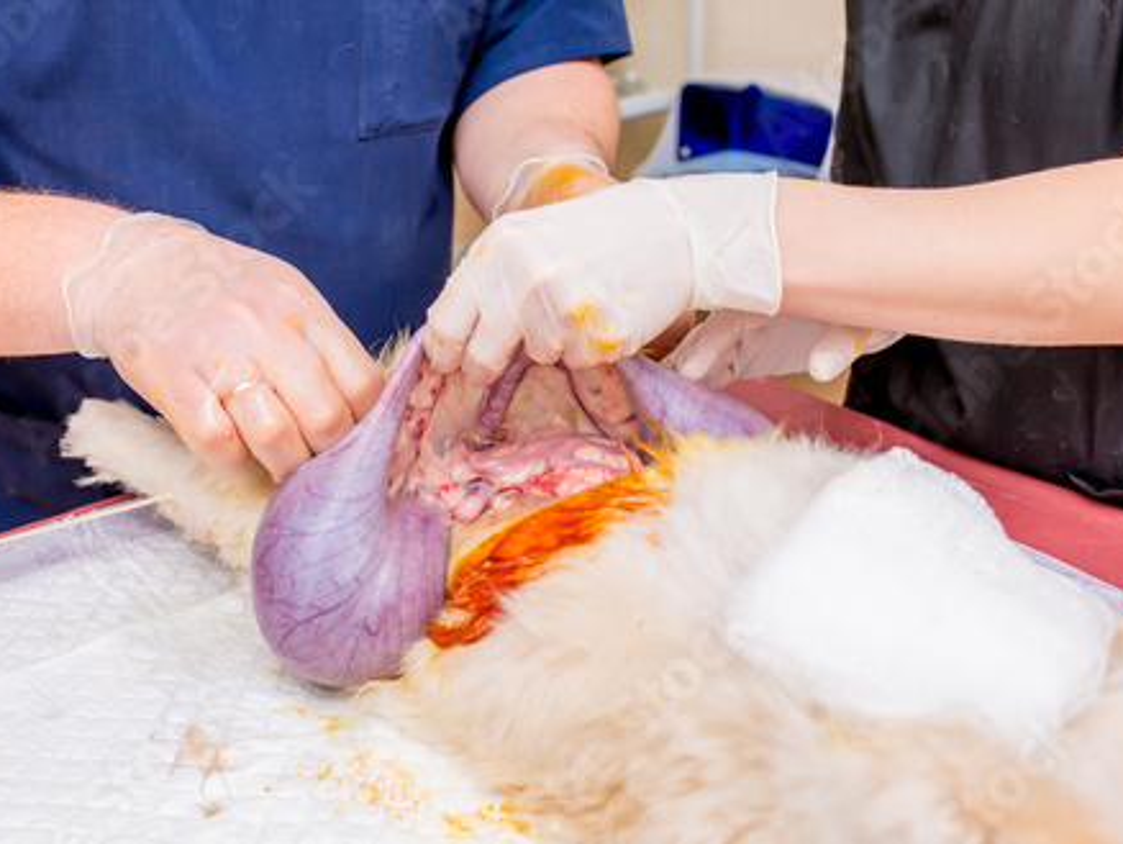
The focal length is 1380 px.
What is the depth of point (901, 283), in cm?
68.1
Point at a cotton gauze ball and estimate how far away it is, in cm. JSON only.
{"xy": [919, 609], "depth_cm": 55.1}
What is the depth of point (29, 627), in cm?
71.7
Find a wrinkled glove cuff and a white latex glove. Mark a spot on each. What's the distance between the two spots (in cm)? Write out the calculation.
Wrinkled glove cuff: at (108, 275), depth ≈ 69.4 cm
White latex glove: at (608, 273), depth ≈ 69.0 cm
Difference in the image plane ≈ 25.1 cm
Depth difference = 69.4 - 69.0 = 0.4 cm
Distance = √(difference in the image plane² + depth difference²) = √(25.1² + 0.4²) = 25.1 cm
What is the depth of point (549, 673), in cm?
60.9
